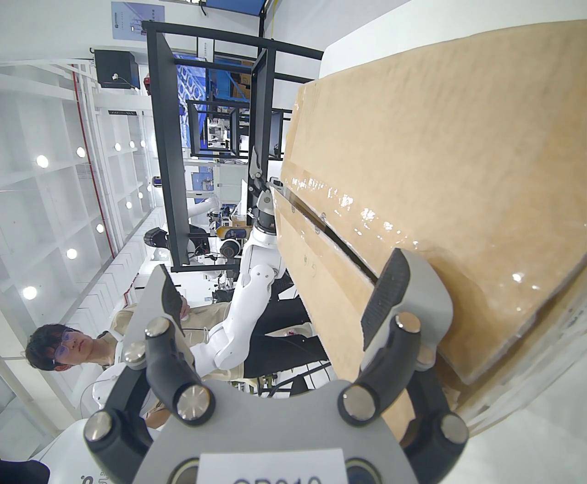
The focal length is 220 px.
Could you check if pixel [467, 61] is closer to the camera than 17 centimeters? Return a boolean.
True
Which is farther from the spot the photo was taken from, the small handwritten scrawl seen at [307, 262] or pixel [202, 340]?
The more distant is pixel [202, 340].
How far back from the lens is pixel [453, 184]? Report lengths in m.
That's 0.086 meters.
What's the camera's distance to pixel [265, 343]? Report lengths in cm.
Maybe 97.1 centimeters.
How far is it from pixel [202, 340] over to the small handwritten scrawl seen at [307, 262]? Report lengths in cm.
Approximately 92.3 centimeters.
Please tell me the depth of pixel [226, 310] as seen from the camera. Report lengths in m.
Maybe 0.994 meters.
